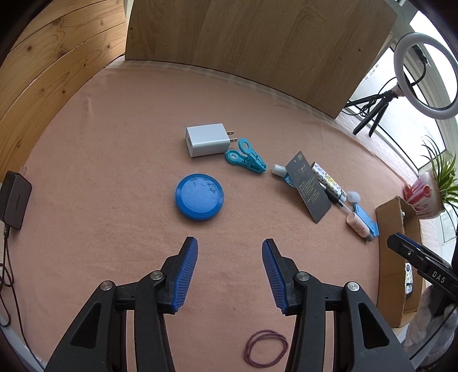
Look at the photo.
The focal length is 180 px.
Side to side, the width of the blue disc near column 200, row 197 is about 5.0 centimetres.
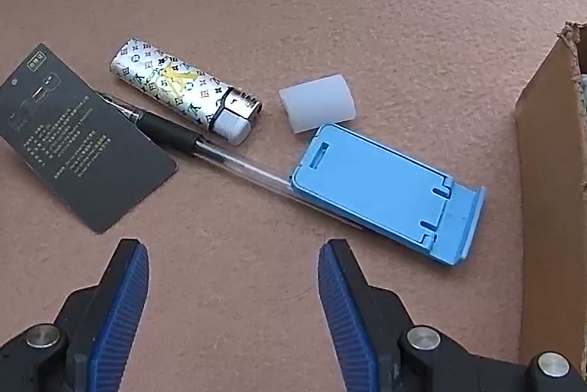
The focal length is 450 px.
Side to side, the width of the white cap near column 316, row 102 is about 2.0 centimetres.
